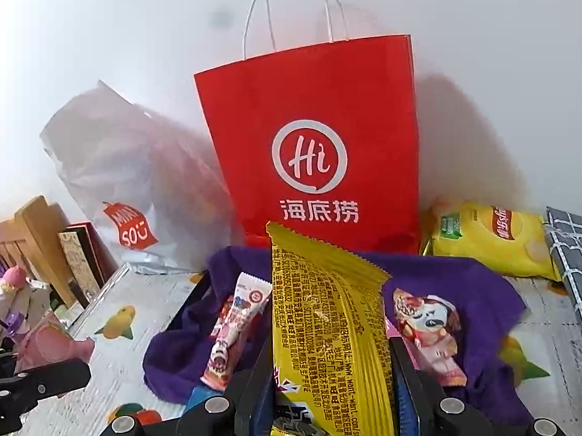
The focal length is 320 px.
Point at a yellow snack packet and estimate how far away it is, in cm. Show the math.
Position in the image: (332, 361)
Edges: (273, 351), (388, 350)
Size in the image = √((388 − 273)² + (351 − 350)²) = 115 px
Actual size ≈ 3.6 cm
Distance = focal length × actual size / size in the image = 320 × 3.6 / 115 = 10.0 cm
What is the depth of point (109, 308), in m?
0.412
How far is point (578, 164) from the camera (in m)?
0.353
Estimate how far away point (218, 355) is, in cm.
28.8
